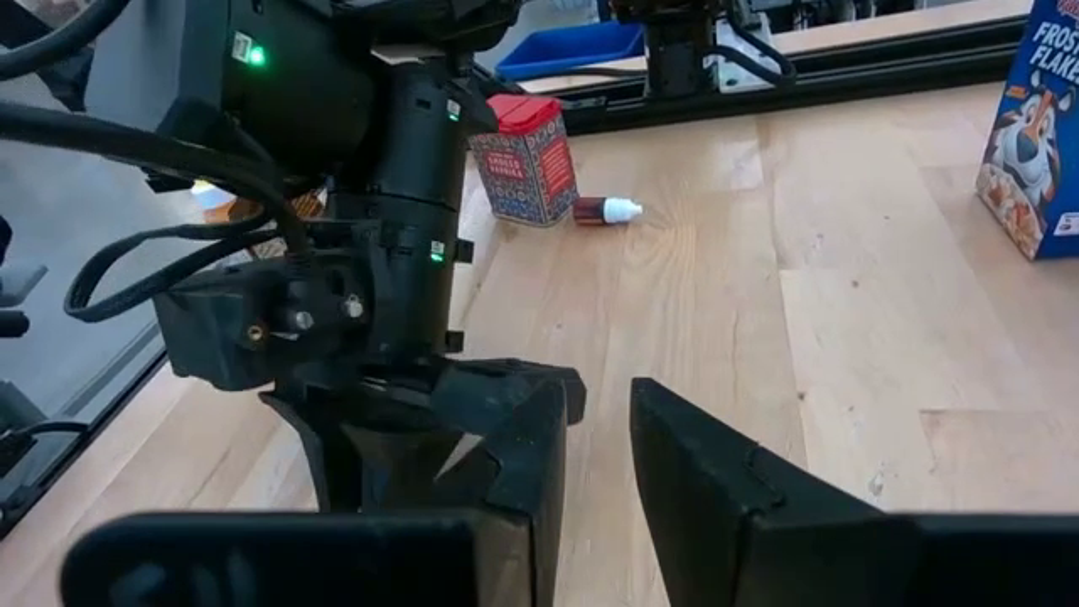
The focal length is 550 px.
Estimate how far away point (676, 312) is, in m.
0.310
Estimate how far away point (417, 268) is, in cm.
20.2
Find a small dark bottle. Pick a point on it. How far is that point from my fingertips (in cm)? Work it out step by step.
Where the fingertips would meet: pixel (594, 400), depth ≈ 10.9 cm
Small dark bottle: pixel (604, 209), depth ≈ 38.1 cm
Ahead = object depth - fingertip depth = 38.1 - 10.9 = 27.2 cm
Right of the fingertips ≈ 3.3 cm
Down from the fingertips ≈ -8.7 cm
Straight-line distance = sqrt(ahead^2 + right^2 + down^2) = sqrt(27.2^2 + 3.3^2 + (-8.7)^2) = 28.7 cm
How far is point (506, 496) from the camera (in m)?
0.061
